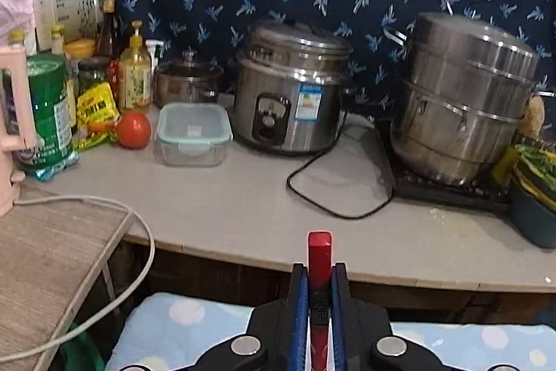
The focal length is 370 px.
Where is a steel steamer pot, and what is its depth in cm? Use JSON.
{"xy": [292, 70], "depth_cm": 70.1}
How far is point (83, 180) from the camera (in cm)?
57.9
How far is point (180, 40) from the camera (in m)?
0.968
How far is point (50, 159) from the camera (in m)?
0.545
